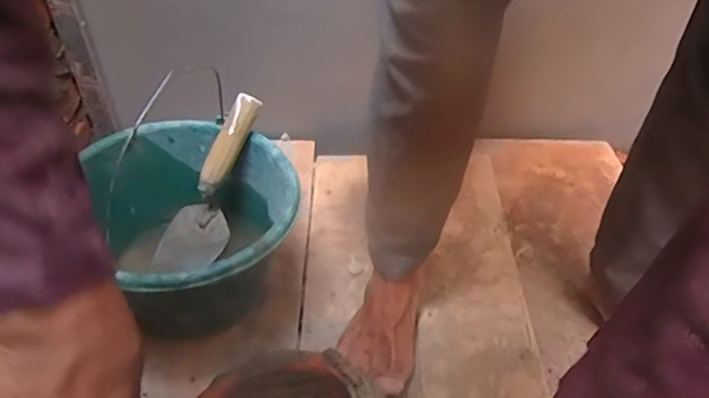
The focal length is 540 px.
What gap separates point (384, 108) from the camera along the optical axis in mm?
534

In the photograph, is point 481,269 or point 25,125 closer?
point 25,125

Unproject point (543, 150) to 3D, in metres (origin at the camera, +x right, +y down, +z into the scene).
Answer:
(0.338, -0.086, 0.943)

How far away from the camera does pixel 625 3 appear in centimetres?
86.1

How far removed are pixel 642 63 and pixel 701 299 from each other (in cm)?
79.6

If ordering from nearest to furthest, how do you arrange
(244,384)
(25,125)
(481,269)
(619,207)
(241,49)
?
(25,125), (244,384), (619,207), (481,269), (241,49)

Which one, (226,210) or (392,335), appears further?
(226,210)

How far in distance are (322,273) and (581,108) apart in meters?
0.551

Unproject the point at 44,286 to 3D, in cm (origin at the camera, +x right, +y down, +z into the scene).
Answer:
(-14.0, 4.0, 25.5)

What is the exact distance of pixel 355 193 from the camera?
853mm

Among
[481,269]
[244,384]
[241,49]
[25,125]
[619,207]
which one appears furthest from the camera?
[241,49]

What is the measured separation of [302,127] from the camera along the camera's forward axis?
95.4 cm

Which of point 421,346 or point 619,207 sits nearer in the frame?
point 619,207

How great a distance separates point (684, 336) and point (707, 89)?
312mm

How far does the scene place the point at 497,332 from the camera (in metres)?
0.681

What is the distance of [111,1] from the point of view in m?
0.712

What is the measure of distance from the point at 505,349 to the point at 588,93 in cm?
51.1

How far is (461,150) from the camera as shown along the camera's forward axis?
586mm

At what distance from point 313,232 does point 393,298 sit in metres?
0.211

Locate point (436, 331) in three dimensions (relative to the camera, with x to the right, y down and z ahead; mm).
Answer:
(107, 171, 687)

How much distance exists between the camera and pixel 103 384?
0.281 metres

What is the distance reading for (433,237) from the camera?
64.4 cm

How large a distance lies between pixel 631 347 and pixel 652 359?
0.039ft
